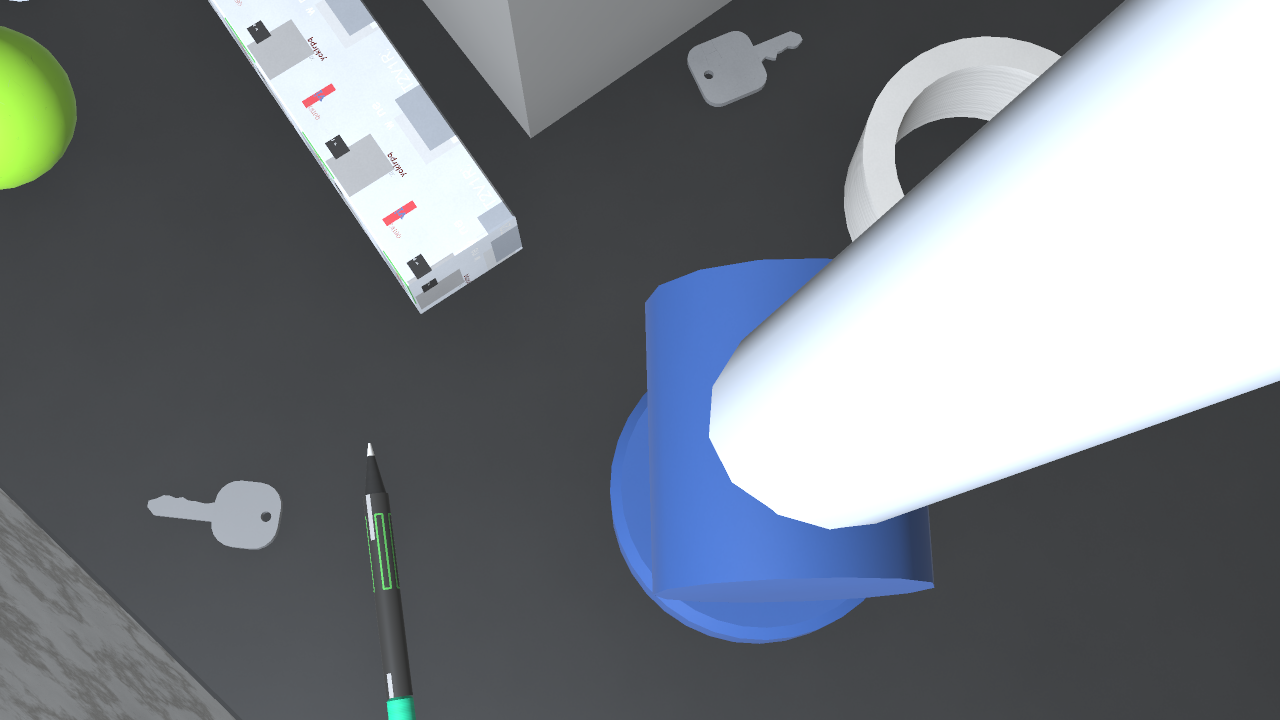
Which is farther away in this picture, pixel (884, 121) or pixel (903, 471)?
pixel (884, 121)

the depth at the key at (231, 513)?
542 mm

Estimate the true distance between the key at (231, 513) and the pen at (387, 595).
69 mm

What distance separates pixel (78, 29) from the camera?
594 mm

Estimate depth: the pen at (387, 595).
529 mm

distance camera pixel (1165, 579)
542 mm

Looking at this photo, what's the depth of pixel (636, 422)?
520 mm

